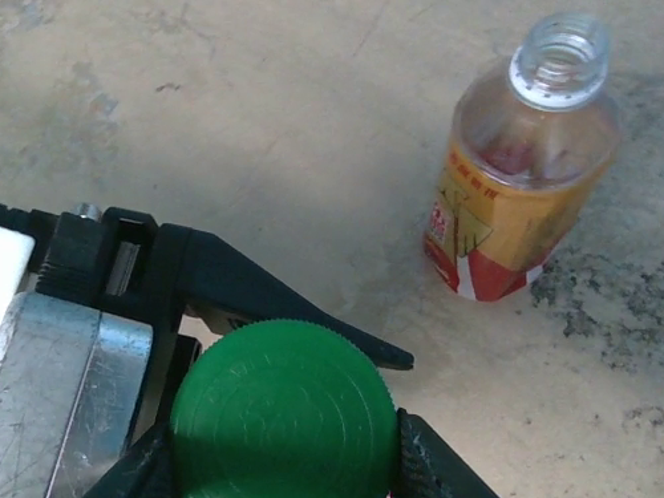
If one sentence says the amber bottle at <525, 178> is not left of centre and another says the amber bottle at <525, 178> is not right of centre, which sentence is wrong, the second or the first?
The second
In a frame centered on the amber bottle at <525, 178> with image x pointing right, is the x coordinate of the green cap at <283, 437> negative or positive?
Negative
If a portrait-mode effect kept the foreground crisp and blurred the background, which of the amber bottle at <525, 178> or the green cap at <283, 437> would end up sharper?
The green cap
